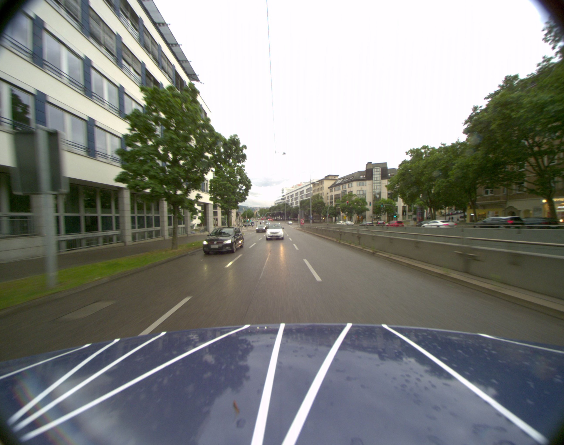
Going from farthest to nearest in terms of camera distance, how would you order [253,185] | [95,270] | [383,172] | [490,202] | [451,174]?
[383,172], [490,202], [451,174], [253,185], [95,270]

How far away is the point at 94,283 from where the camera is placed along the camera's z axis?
5707mm

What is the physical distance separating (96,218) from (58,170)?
12379mm

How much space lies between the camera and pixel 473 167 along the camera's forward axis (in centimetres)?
2408

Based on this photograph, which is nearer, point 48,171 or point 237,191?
point 48,171

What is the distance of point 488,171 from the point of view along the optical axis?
2397 cm

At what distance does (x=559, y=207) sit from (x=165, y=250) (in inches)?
1857

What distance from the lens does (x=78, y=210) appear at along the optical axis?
13.1 meters

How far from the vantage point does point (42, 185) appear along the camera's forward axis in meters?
4.86

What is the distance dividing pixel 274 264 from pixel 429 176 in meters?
37.9

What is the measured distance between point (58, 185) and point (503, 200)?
49.3 meters

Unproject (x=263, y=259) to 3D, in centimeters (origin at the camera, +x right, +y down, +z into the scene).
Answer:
(-88, 161, 909)

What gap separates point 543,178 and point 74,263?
1678 inches

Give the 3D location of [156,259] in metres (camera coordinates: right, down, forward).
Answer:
(-6.15, 1.69, 9.67)

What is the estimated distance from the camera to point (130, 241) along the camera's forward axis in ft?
49.2

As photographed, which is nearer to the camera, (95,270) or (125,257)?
(95,270)

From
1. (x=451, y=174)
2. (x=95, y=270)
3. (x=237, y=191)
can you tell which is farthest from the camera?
(x=451, y=174)

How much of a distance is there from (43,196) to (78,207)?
442 inches

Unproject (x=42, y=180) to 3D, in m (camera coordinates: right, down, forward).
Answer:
(-5.89, -1.09, 4.84)

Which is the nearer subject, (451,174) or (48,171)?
(48,171)

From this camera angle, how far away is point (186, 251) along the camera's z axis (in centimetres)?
1222

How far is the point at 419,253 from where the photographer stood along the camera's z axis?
21.3 feet

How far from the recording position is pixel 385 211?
73067 millimetres
